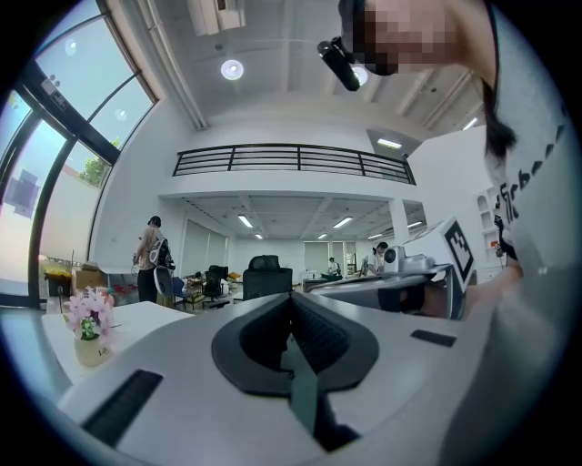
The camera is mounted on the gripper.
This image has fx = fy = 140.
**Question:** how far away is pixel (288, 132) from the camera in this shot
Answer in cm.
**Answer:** 288.5 centimeters

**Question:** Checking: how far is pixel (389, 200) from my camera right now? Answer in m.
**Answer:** 2.486 meters

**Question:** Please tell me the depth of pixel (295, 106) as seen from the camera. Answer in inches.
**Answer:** 106.6 inches

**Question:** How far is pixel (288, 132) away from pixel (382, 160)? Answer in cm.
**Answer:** 240.3 centimeters

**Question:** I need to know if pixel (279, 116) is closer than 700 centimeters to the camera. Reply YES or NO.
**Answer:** YES

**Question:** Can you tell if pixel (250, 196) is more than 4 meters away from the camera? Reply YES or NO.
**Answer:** NO

